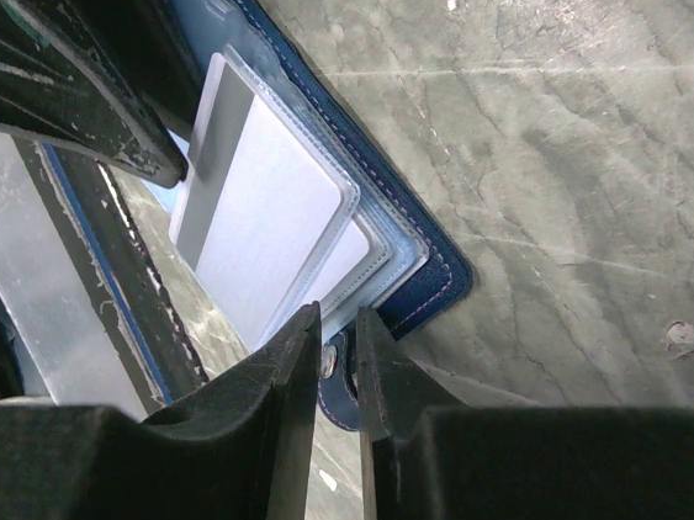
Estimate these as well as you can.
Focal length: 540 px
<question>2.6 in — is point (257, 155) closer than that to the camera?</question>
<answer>no</answer>
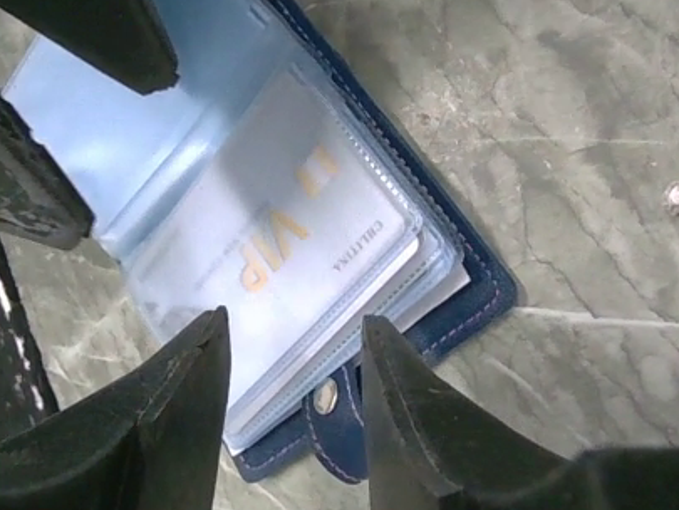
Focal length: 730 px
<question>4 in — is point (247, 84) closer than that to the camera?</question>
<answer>no</answer>
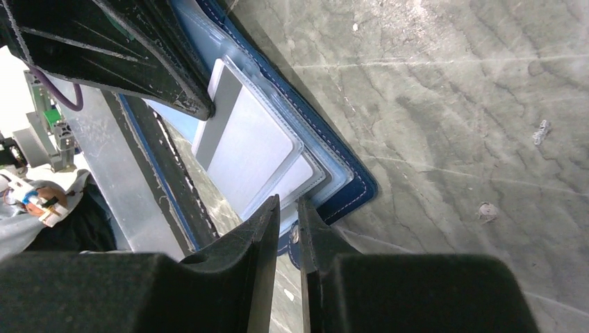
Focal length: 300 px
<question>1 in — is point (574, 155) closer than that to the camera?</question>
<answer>no</answer>
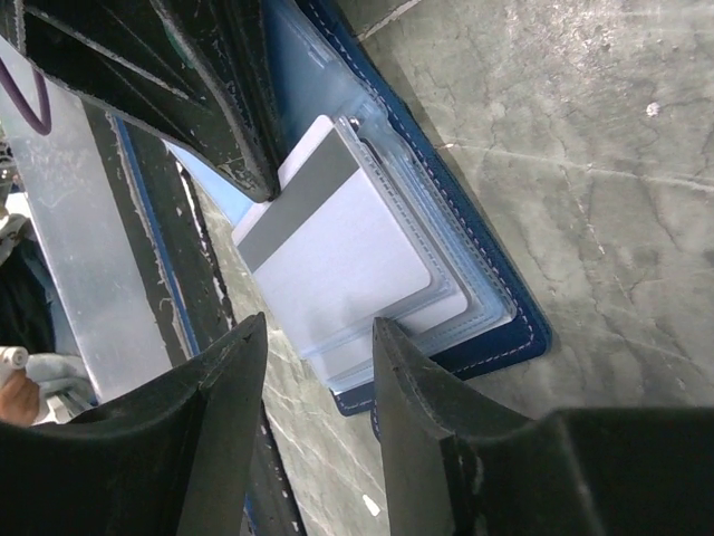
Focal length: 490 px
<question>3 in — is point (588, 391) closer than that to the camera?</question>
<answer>no</answer>
